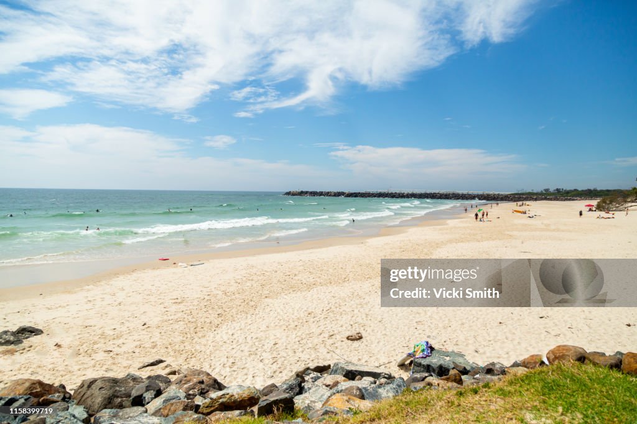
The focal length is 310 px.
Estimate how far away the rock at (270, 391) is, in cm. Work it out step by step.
Opposite edges: (260, 394), (277, 385)
Real size ≈ 38.1 cm
Size in pixels = sqrt((277 - 260)^2 + (394 - 385)^2) = 19 px
Distance = focal length * real size / size in pixels = 310 * 38.1 / 19 = 621.6 cm
